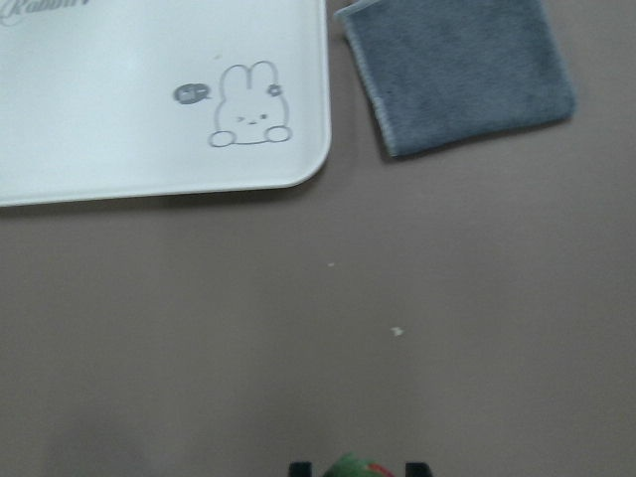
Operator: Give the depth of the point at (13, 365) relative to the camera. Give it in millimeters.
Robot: Somewhere near 330 millimeters.
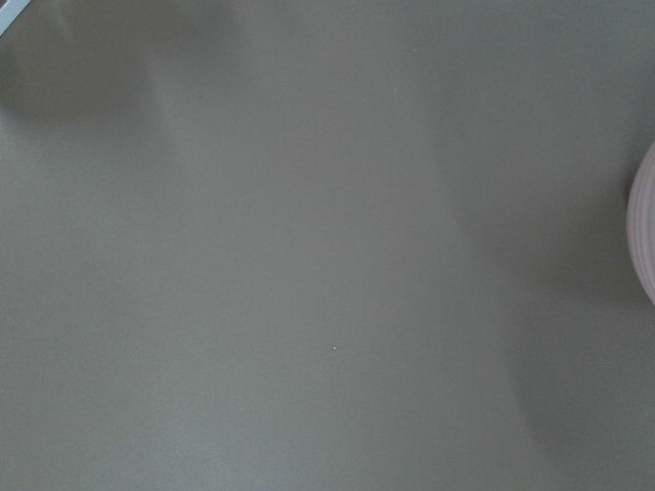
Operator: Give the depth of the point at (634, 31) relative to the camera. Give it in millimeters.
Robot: Somewhere near 331 millimeters.
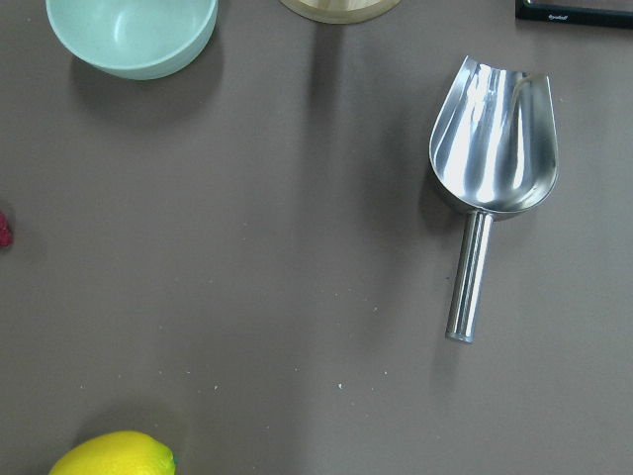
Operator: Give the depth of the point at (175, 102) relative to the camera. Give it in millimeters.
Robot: Somewhere near 397 millimeters.
